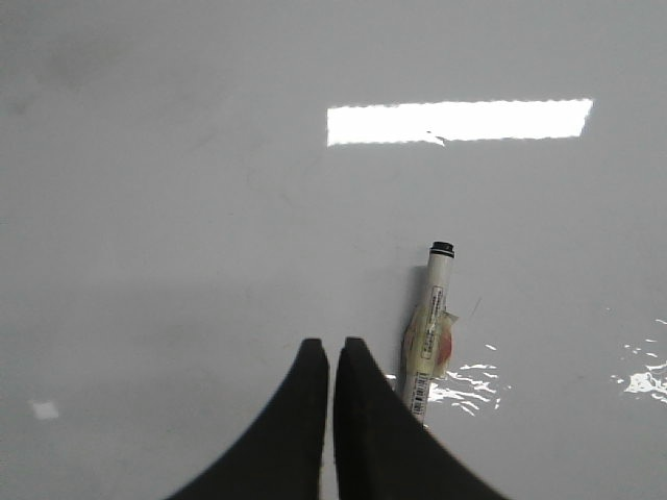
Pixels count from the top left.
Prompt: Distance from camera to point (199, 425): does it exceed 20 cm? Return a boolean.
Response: true

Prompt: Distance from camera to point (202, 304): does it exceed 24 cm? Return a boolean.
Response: true

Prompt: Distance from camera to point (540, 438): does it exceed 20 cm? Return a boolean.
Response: true

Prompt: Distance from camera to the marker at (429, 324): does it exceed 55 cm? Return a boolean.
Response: false

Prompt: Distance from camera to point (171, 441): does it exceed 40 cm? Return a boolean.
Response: false

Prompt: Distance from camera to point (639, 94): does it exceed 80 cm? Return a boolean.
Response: false

